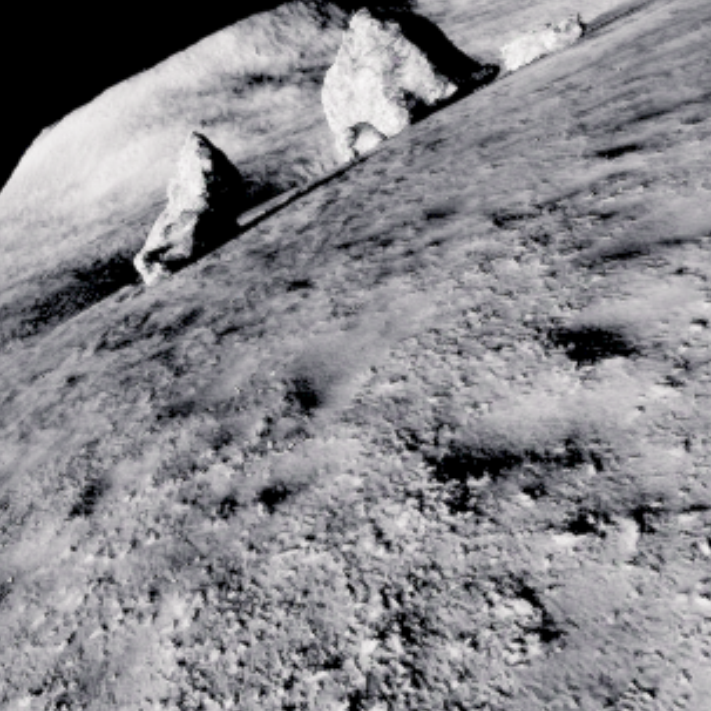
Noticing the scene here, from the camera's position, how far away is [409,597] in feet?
9.97

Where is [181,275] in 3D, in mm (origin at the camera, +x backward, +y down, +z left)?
(-18821, -1891, 4018)

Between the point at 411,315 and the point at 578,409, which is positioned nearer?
the point at 578,409

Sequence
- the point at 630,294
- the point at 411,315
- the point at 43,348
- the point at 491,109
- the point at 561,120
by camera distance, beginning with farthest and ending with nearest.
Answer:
the point at 43,348 → the point at 491,109 → the point at 561,120 → the point at 411,315 → the point at 630,294

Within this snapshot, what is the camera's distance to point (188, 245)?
2000 centimetres

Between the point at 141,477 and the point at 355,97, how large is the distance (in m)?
32.6

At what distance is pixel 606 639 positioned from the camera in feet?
7.61

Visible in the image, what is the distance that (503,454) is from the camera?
358 cm

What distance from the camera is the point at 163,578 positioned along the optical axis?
433 centimetres

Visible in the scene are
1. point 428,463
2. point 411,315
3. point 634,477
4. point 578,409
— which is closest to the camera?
point 634,477

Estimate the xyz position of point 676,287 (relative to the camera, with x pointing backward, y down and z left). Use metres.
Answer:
(-4.10, -0.39, -1.85)

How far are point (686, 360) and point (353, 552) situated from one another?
184 centimetres

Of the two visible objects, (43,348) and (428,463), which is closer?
(428,463)

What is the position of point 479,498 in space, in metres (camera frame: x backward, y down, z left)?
(-3.36, 0.65, -0.58)

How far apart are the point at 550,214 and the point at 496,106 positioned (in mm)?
11460

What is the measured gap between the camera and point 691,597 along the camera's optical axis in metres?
2.28

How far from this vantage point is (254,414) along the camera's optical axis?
588cm

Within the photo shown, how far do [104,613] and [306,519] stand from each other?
1.28 metres

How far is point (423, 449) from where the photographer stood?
4.03 meters

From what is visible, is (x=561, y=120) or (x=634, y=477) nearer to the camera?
(x=634, y=477)

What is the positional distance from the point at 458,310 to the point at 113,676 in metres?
3.26

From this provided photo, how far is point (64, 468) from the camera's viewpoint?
7.22 metres

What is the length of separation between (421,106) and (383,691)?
3425 cm
